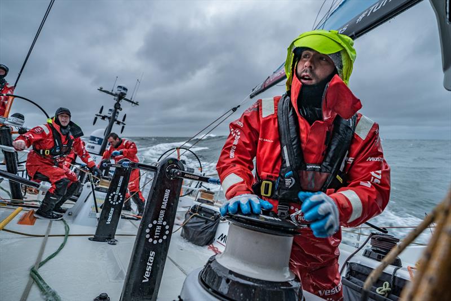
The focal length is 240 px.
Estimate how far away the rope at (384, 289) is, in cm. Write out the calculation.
Edges: (376, 293), (389, 282)
Physical span ≈ 10.1 cm
Apparent span = √((389 - 376)² + (293 - 282)²) = 17 px
Distance = focal length · physical span / apparent span = 240 · 10.1 / 17 = 142.6 cm
